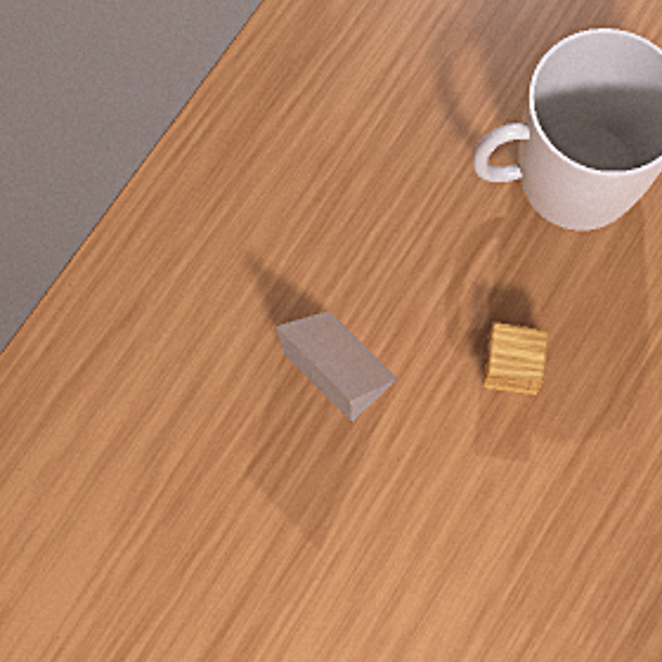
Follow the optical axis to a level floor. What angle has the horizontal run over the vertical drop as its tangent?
16°

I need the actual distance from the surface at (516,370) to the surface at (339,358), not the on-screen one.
11.0 centimetres

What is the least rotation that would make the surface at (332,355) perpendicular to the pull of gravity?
56°

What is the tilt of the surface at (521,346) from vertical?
90°

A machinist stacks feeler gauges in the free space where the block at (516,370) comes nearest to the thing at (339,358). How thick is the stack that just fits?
5.5 centimetres

